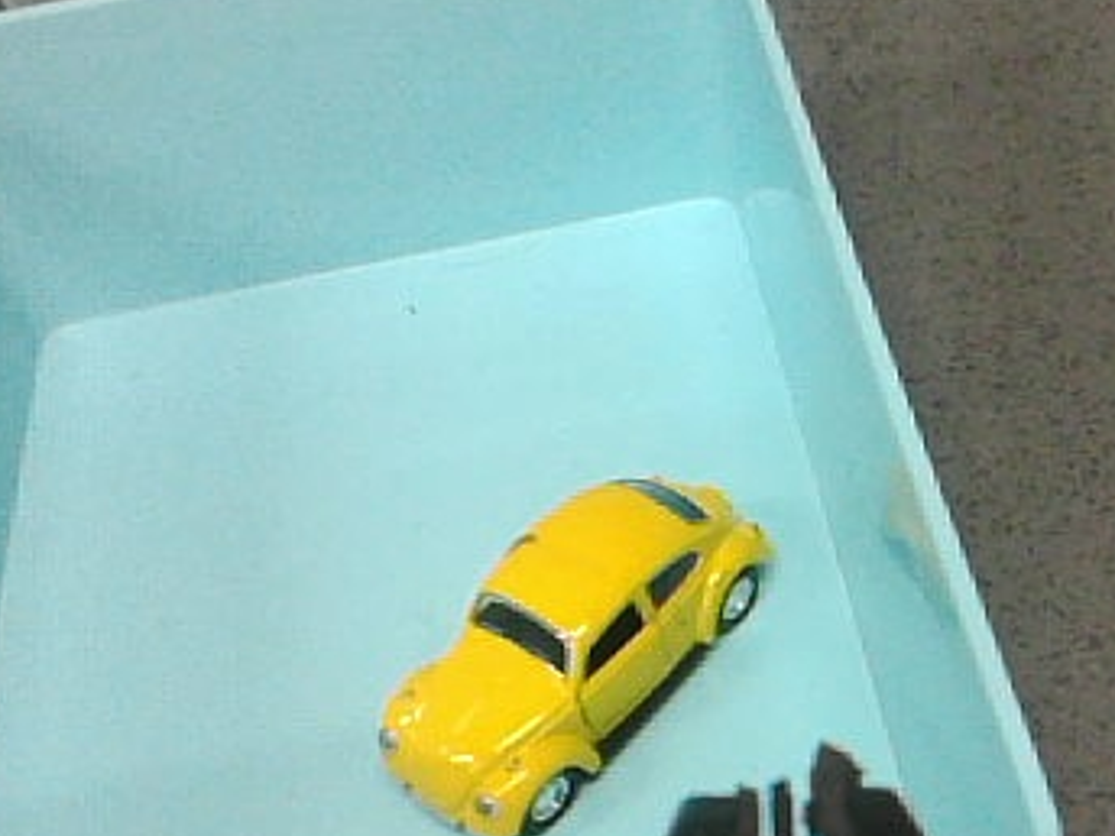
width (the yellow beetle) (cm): 4.5
